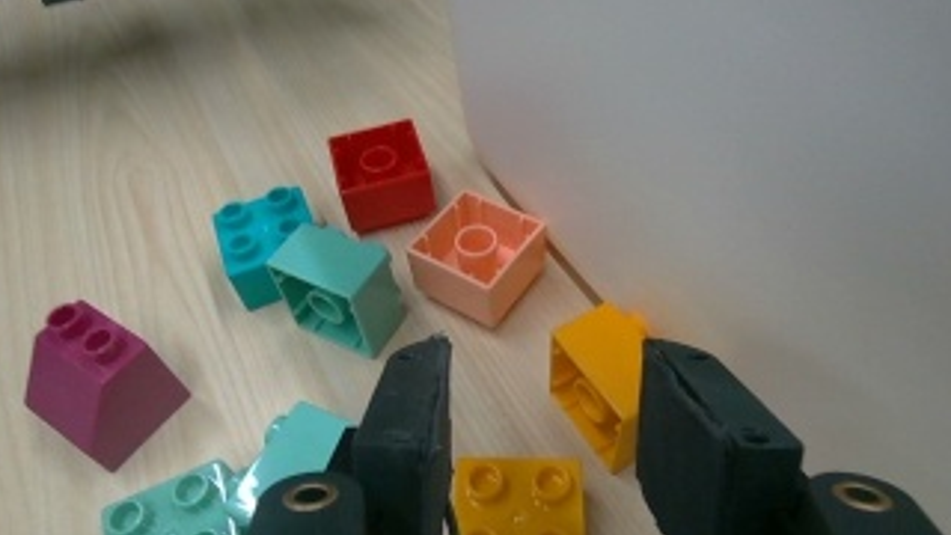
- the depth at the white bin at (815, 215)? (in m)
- 0.103 metres
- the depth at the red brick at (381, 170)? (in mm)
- 223 millimetres
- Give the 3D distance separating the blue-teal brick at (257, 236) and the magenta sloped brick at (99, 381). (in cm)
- 6.8 centimetres
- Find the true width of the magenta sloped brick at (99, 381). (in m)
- 0.040 metres
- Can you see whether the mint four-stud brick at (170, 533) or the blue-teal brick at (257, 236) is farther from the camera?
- the blue-teal brick
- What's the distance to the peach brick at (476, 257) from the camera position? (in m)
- 0.197 metres
